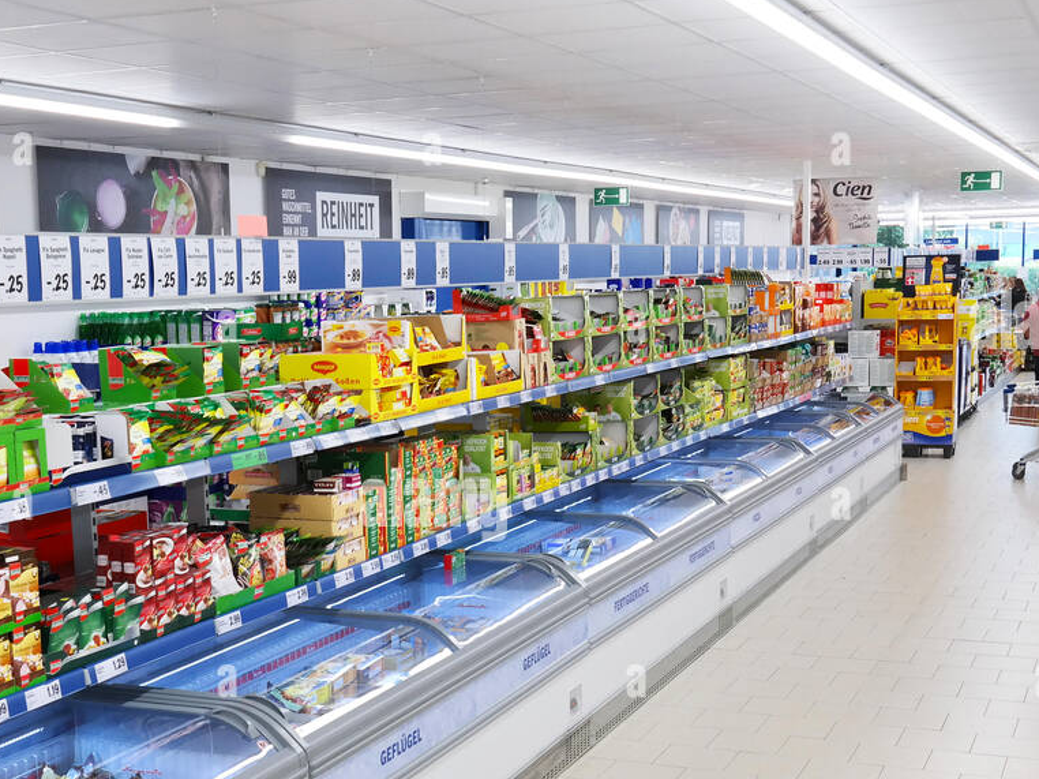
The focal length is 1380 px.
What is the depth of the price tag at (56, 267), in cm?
371.1
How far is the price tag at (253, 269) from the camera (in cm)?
460.9
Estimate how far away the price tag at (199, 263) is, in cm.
431.8
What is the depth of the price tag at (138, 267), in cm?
403.5
